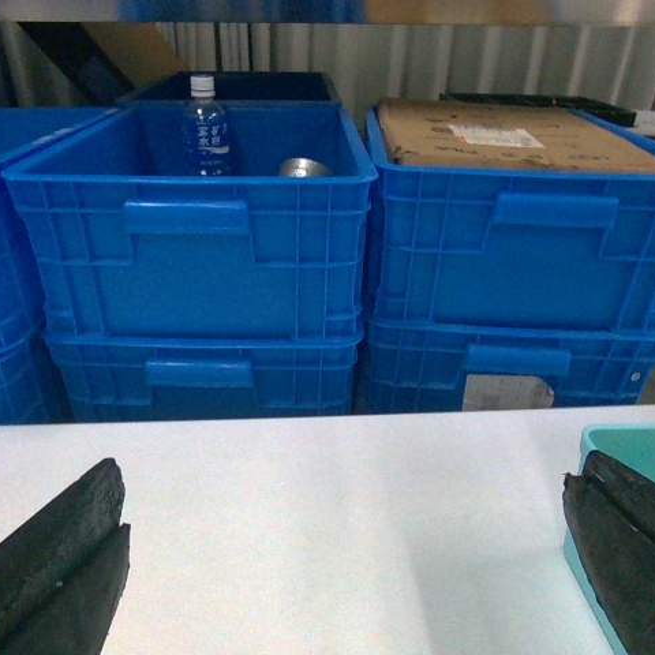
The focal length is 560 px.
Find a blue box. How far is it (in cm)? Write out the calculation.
Location: (150, 251)
Edges: (24, 220), (363, 223)
Apparent size = √((363 − 24)² + (223 − 220)²) = 339 px
Real size ≈ 28.7 cm
Distance from the camera = focal length × real size / apparent size = 560 × 28.7 / 339 = 47.4 cm
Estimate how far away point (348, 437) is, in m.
0.491
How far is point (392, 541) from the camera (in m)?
0.395
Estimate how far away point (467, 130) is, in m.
0.676
